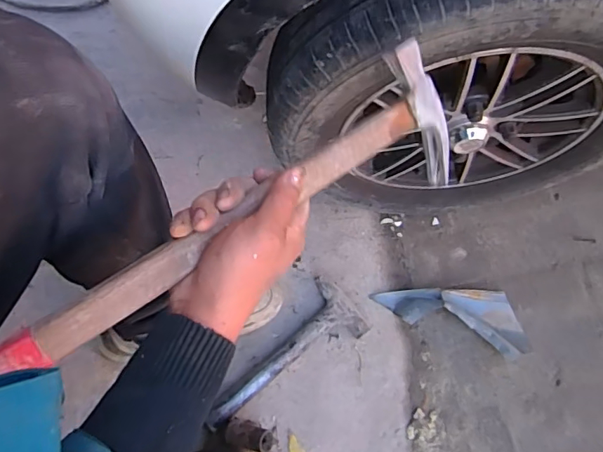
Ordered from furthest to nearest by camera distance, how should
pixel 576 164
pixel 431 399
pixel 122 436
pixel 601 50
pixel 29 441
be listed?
pixel 431 399 → pixel 576 164 → pixel 601 50 → pixel 122 436 → pixel 29 441

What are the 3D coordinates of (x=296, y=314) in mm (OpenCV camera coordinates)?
(-8, 148, 830)

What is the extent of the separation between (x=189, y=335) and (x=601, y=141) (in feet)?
2.058

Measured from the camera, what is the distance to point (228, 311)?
1.179 feet

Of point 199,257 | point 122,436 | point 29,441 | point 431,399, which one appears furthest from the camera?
point 431,399

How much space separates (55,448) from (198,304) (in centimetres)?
12.3

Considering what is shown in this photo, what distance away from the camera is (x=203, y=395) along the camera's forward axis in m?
0.350

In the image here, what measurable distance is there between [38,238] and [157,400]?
0.599 ft

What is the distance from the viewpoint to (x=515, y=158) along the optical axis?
2.479ft

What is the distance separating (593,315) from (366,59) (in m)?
0.653

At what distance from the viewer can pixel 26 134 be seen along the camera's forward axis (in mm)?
347

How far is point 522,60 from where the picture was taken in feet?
2.071

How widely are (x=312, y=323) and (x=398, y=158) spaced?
29.7 centimetres

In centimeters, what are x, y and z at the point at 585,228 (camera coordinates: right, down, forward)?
(51.7, 0.4, 89.3)

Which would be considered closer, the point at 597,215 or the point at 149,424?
the point at 149,424

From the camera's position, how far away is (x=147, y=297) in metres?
0.367

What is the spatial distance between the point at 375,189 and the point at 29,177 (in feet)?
1.800

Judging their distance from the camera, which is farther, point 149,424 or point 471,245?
point 471,245

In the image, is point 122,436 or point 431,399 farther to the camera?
point 431,399

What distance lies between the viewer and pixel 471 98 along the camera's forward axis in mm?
613

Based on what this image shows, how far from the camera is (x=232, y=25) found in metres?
0.443

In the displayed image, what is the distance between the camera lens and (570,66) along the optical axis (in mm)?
547

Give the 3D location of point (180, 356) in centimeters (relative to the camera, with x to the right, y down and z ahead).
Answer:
(-8.5, 9.1, 35.1)
